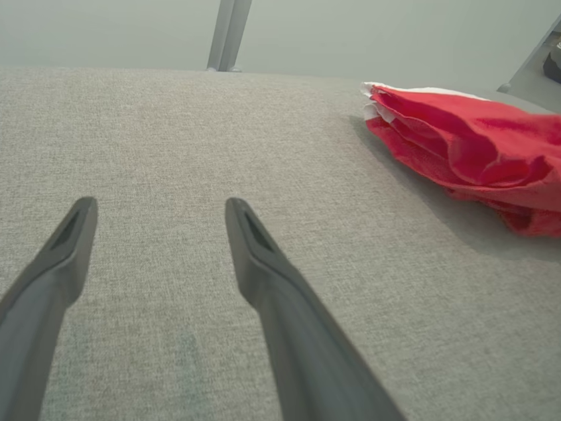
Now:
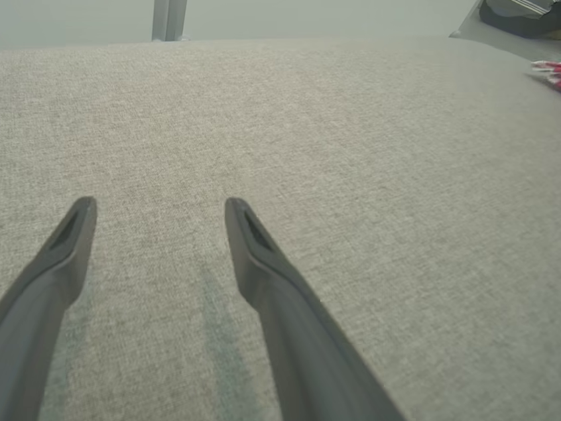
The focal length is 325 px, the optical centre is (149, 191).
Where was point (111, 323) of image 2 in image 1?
[177, 239]
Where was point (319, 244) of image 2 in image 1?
[319, 219]
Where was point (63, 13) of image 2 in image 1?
[134, 39]
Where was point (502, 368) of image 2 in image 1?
[440, 312]
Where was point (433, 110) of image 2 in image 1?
hidden
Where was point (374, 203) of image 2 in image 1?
[367, 201]
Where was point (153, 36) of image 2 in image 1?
[208, 66]
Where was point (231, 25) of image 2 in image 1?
[280, 60]
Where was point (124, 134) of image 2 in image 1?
[189, 135]
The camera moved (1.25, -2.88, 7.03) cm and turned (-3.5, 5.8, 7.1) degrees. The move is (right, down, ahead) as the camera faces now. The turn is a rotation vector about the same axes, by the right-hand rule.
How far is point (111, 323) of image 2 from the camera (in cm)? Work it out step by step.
Same point in image 1: (177, 239)
Lens distortion: small
Corrected for the turn = (177, 239) rotated by (3.5, -5.8, -7.1) degrees = (148, 217)
Shift in y = 217 − 323 = -106 px
Pixels from centre = 217 − 191 = 26 px
Depth = (focal length × move down − pixels from centre × move ahead) ÷ shift = (325 × (-2.88) − 26 × 7.03) ÷ (-106) = (-936 − 182.78) ÷ (-106) = -1118.78 ÷ (-106) = 10.6 cm
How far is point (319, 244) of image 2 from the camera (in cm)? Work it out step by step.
Same point in image 1: (319, 219)
Lens distortion: small
Corrected for the turn = (319, 219) rotated by (3.5, -5.8, -7.1) degrees = (280, 180)
Shift in y = 180 − 244 = -64 px
Pixels from centre = 180 − 191 = -11 px
Depth = (focal length × move down − pixels from centre × move ahead) ÷ shift = (325 × (-2.88) − (-11) × 7.03) ÷ (-64) = (-936 − (-77.33)) ÷ (-64) = -858.67 ÷ (-64) = 13.4 cm
